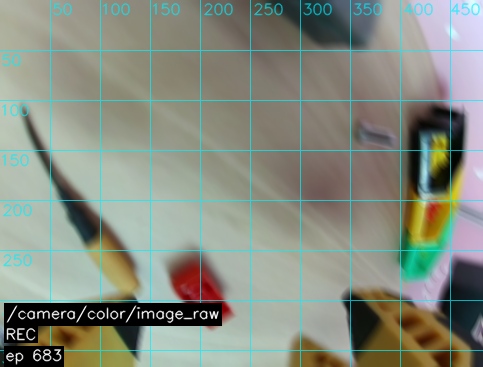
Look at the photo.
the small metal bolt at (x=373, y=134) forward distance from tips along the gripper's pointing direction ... 18.7 cm
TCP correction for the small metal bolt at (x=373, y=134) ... right by 14.1 cm, up by 2.4 cm
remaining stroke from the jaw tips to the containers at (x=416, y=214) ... 25.3 cm
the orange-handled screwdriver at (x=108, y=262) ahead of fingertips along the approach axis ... 5.6 cm
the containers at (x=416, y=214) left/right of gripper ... right
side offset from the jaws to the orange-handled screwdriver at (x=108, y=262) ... left by 9.7 cm
